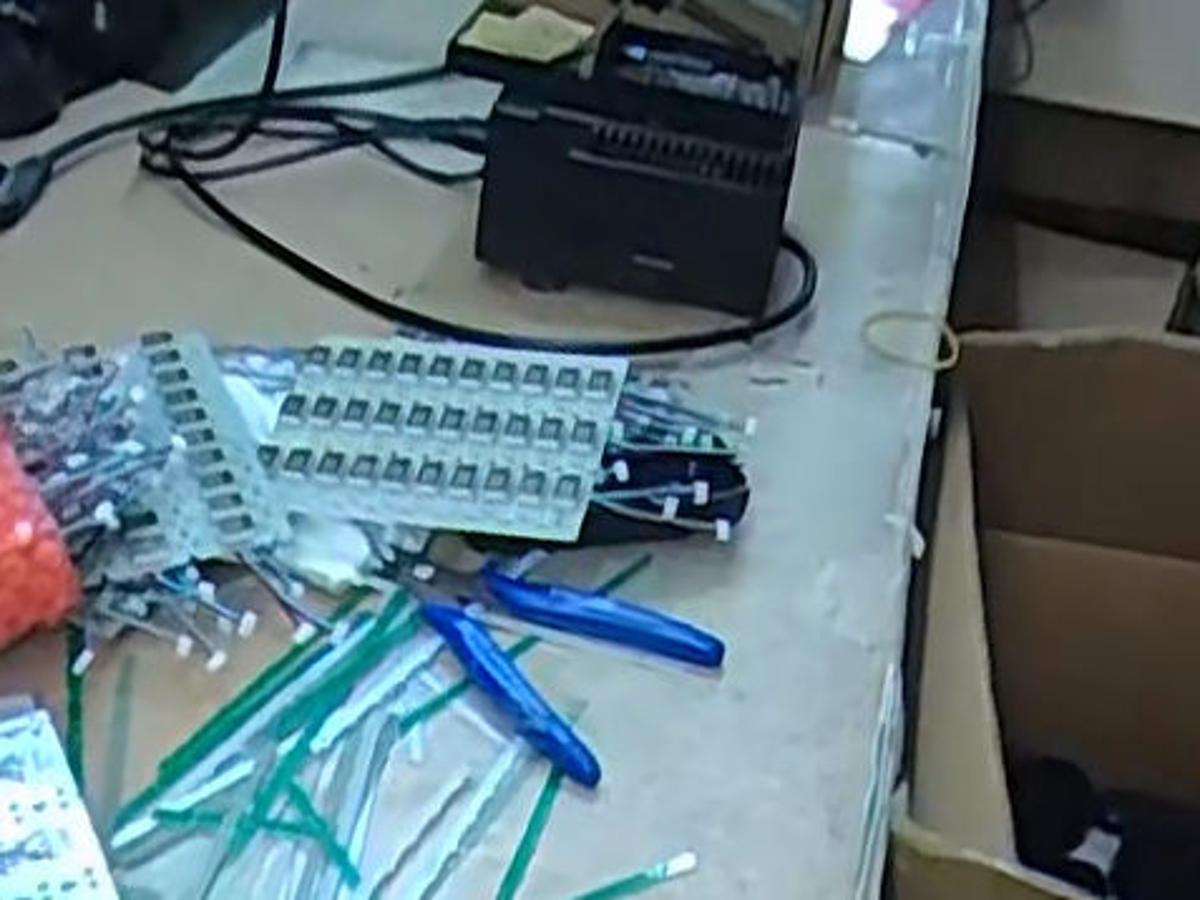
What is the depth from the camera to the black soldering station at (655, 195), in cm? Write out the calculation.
Edges: (482, 170), (785, 213)
Real size across the view ~ 14.1 cm
Apparent size = sqrt((785 - 482)**2 + (213 - 170)**2) = 306 px
Focal length ~ 1600 px
Depth = focal length * real size / apparent size = 1600 * 14.1 / 306 = 73.7 cm
